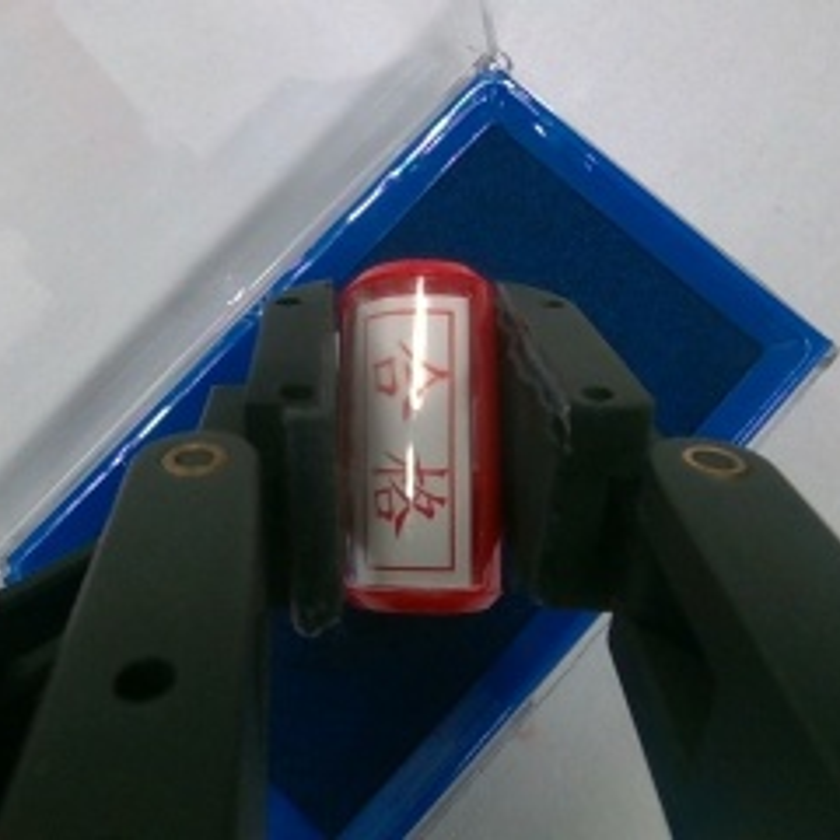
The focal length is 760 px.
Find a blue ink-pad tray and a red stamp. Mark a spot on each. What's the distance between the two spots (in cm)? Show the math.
Blue ink-pad tray: pixel (652, 278), depth ~ 14.0 cm
Red stamp: pixel (418, 460), depth ~ 10.1 cm
Difference in the image plane ~ 5.6 cm
Depth difference = 14.0 - 10.1 = 3.9 cm
Distance = sqrt(difference in the image plane**2 + depth difference**2) = sqrt(5.6**2 + 3.9**2) = 6.8 cm
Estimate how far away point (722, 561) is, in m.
0.065
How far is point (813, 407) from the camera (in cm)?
15.0
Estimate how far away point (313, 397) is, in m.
0.086
